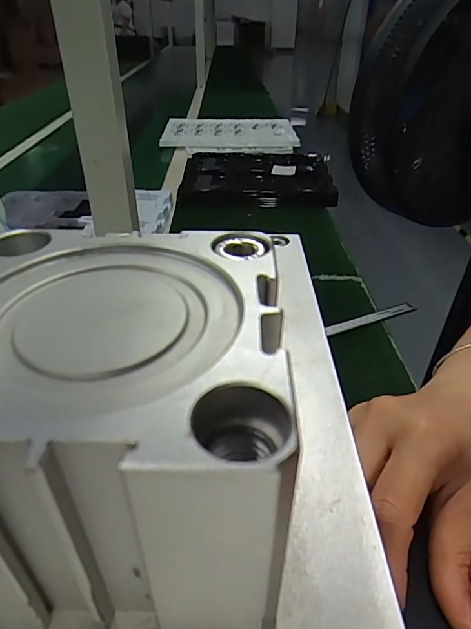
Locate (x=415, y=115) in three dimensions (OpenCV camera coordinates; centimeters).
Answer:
(23.6, -26.1, 56.8)

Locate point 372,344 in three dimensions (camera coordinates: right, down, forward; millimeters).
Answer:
(161, 35, 508)

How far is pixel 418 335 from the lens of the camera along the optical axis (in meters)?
0.749

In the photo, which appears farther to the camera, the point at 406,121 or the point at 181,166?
the point at 181,166

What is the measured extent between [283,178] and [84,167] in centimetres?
57.2

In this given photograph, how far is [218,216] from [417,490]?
77.7 cm

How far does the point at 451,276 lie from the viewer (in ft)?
2.297

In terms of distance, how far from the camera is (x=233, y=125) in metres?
1.331

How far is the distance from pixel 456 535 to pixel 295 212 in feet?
2.379

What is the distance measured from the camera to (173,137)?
1.193 metres

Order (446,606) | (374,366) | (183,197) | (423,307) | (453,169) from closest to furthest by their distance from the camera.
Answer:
1. (446,606)
2. (374,366)
3. (453,169)
4. (423,307)
5. (183,197)

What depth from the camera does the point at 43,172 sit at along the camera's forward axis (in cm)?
132.1

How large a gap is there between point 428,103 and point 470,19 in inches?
3.63

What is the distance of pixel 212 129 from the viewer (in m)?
1.290

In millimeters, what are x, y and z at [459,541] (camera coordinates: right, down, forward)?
(98, 100, 190)

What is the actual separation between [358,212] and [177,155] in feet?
1.800

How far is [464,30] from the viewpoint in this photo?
50.6cm

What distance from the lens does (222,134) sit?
126.7cm

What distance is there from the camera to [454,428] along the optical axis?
0.195 metres

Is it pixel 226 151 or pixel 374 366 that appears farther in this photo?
pixel 226 151

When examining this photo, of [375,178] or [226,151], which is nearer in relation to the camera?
[375,178]

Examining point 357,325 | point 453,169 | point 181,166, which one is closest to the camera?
point 357,325

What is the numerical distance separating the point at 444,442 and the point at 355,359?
0.299 metres
